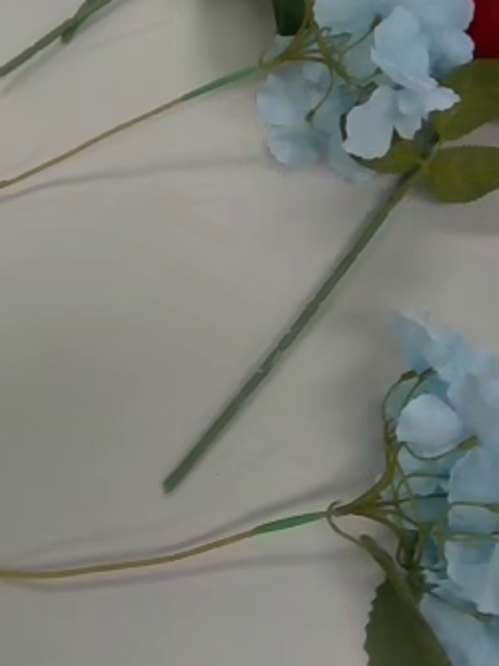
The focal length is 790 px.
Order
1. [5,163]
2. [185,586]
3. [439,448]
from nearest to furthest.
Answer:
[439,448] < [185,586] < [5,163]

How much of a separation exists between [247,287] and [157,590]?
161 millimetres

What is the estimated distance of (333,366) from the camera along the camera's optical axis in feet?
1.407

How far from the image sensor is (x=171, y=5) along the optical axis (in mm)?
486

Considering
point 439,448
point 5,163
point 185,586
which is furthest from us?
point 5,163

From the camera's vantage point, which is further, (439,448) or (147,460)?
(147,460)

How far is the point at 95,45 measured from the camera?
48.4 centimetres

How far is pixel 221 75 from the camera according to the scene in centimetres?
47.2

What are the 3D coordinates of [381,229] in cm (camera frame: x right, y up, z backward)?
(7.4, 5.9, -44.4)

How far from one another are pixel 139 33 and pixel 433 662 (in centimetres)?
38.2

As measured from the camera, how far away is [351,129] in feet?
1.234

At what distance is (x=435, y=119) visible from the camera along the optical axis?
419mm

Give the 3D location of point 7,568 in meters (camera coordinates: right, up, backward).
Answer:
(-0.125, -0.120, -0.417)

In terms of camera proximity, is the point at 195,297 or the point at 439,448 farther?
the point at 195,297

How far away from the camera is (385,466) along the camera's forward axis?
415 millimetres

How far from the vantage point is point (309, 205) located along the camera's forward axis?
0.450m

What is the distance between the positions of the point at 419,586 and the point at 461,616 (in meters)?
0.021

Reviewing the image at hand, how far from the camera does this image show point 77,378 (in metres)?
0.436

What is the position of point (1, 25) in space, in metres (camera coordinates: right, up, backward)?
(-0.165, 0.204, -0.492)

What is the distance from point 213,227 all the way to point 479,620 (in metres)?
0.233

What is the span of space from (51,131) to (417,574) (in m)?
0.318

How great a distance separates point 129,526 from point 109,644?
0.055m

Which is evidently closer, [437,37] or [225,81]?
[437,37]
